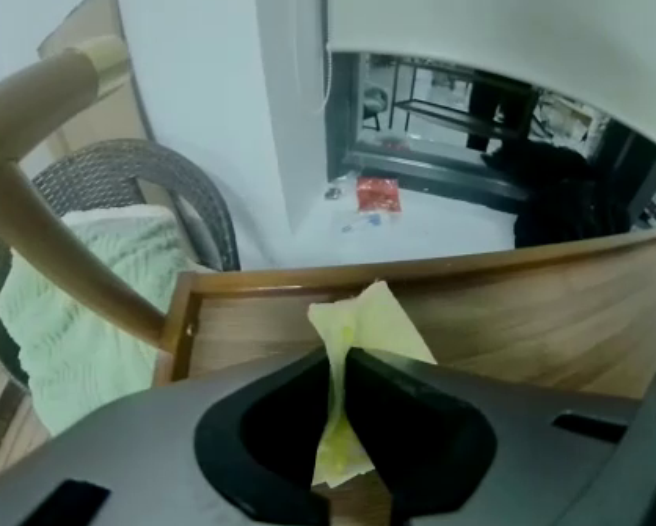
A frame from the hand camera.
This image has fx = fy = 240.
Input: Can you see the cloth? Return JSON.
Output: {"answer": true}
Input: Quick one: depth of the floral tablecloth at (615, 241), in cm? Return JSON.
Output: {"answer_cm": null}
